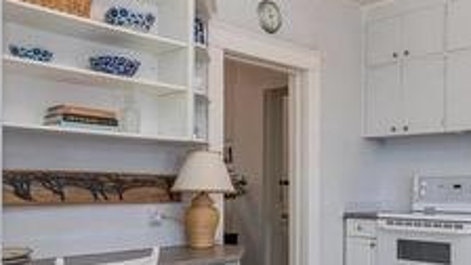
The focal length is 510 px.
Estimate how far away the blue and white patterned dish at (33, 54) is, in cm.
232.8
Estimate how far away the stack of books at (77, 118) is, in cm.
236.1
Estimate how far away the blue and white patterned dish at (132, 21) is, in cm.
258.8
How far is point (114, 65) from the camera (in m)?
2.514
